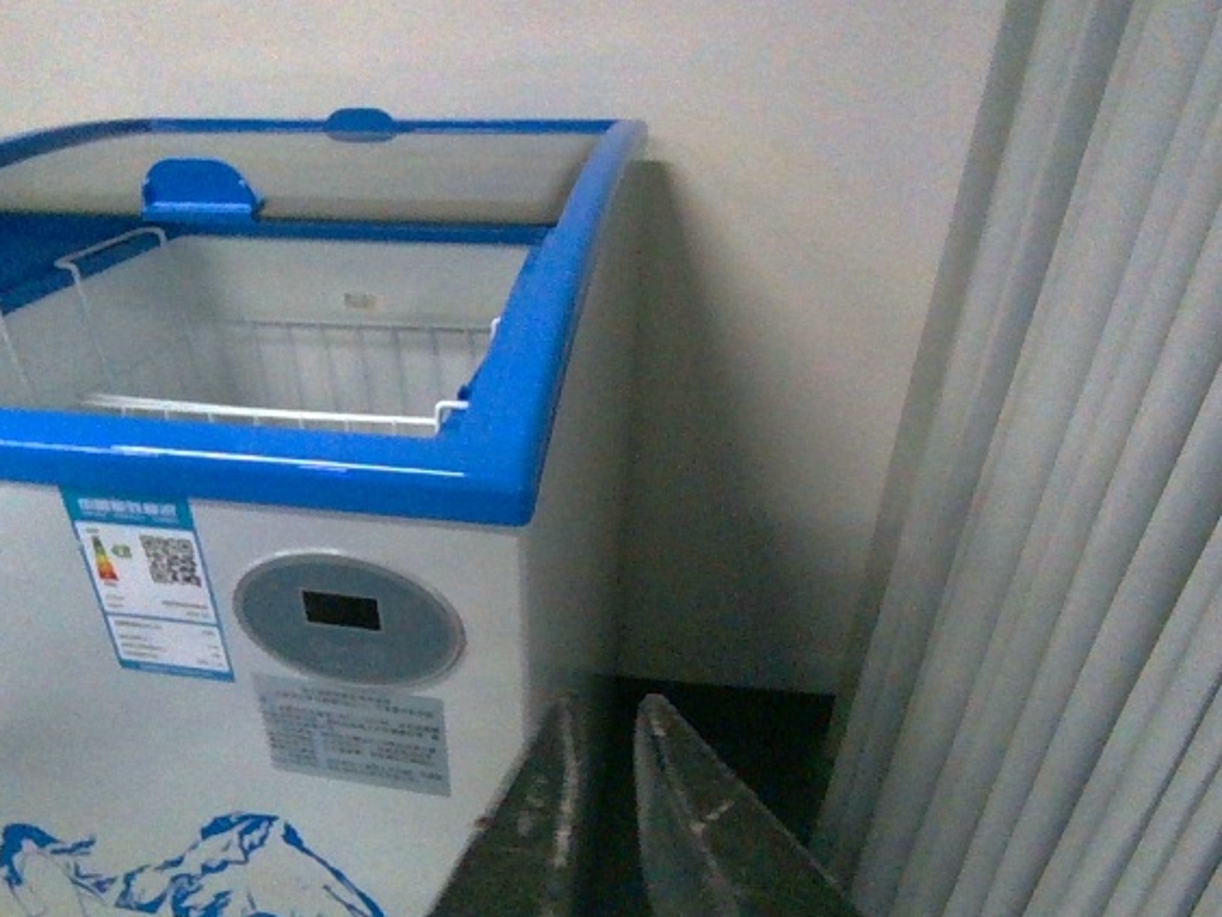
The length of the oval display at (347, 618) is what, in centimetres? Approximately 11.0cm.
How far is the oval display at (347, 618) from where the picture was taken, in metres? Approximately 0.408m.
